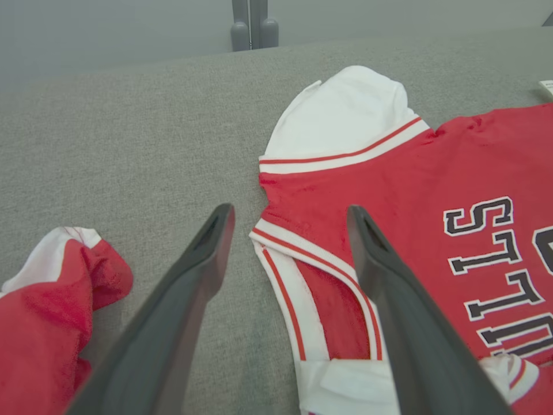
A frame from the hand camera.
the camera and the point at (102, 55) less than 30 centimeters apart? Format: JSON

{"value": false}

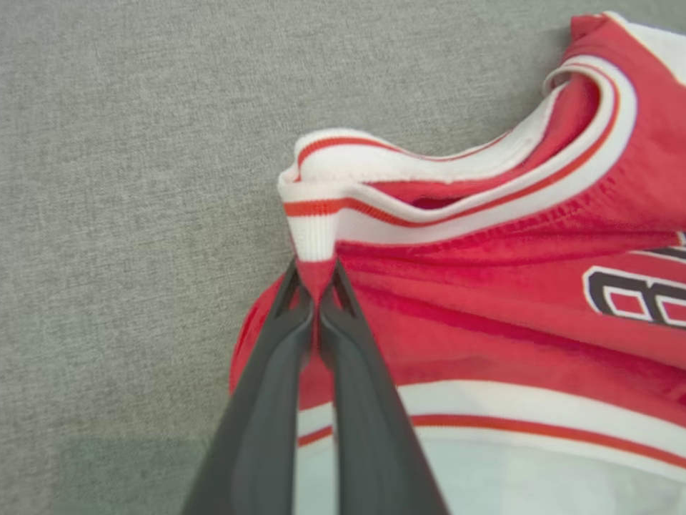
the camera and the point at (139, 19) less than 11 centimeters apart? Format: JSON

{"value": false}

